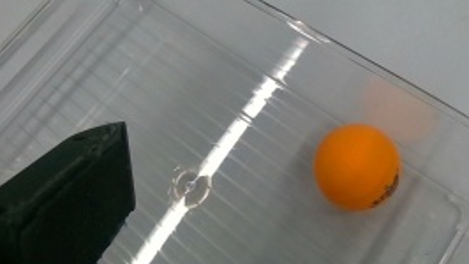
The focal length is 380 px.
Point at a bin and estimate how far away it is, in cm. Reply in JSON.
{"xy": [27, 6], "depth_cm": 27.3}
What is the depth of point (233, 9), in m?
0.25
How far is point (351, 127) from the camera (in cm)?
17.7
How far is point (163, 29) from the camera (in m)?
0.25
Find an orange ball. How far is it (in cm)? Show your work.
Pixel: (357, 166)
Edge pixels: (357, 124), (357, 210)
Apparent size = 210 − 124 = 86 px
True size ≈ 3.9 cm
Distance = focal length × true size / apparent size = 380 × 3.9 / 86 = 17.2 cm
